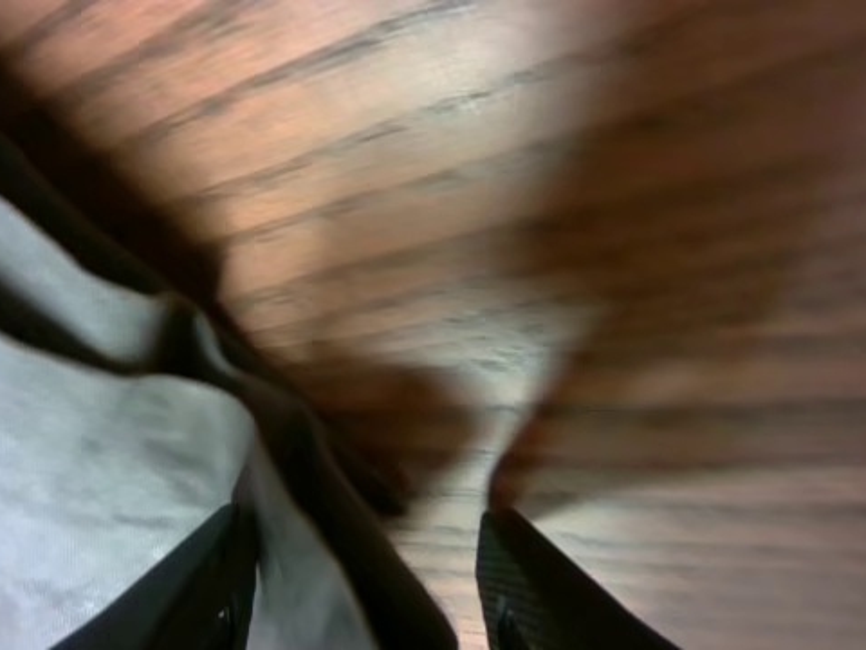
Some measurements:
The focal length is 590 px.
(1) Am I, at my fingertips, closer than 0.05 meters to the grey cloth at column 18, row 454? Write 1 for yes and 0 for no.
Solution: 0
